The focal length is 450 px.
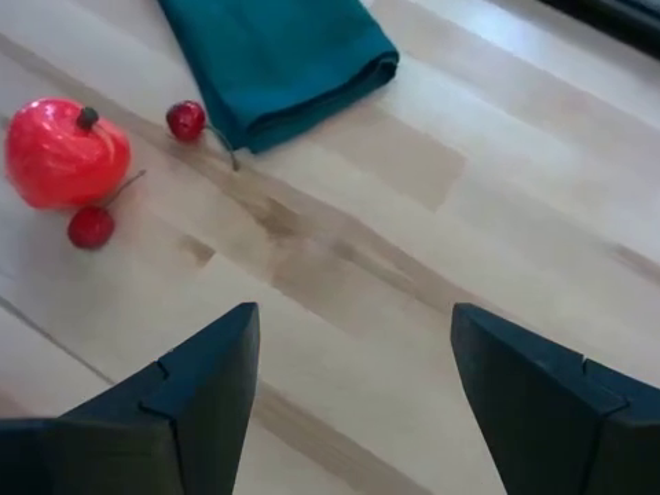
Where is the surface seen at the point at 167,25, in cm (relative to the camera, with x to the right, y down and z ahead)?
(-10.8, -14.8, 29.5)

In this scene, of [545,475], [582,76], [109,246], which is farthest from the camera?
[582,76]

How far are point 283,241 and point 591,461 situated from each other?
0.20 metres

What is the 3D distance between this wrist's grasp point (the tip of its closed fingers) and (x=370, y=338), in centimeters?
13.6

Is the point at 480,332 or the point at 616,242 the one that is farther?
the point at 616,242

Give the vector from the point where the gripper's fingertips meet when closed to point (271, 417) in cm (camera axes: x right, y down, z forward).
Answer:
(-3.9, 6.8, 11.8)

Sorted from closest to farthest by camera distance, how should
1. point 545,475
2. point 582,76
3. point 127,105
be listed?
point 545,475 < point 127,105 < point 582,76

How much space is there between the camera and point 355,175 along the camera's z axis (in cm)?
26.9

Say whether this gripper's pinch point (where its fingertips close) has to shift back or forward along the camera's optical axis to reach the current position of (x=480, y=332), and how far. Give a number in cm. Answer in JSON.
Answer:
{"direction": "back", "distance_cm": 1.8}

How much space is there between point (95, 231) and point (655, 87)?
0.36 metres

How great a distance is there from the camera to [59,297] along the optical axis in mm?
240

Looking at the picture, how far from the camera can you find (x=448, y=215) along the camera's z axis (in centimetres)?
26.4

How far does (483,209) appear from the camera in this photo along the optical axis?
26.6cm

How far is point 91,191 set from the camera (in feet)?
0.74

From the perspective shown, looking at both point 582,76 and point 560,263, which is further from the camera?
point 582,76

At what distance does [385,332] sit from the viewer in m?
0.24

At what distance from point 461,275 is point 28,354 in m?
0.24

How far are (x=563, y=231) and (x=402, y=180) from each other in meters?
0.10

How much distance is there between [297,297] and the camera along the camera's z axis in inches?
9.68

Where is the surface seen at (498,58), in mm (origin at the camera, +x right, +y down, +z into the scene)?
(113, -127, 300)

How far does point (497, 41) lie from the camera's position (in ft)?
1.00

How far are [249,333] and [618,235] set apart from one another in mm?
257

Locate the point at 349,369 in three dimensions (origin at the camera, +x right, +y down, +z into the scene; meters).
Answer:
(0.010, 0.064, 0.236)

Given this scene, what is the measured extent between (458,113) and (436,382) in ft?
0.55

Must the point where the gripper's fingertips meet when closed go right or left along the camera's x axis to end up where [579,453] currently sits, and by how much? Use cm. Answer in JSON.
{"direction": "right", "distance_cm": 2.7}

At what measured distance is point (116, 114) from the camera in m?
0.27

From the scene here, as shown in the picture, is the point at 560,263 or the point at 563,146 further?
the point at 563,146
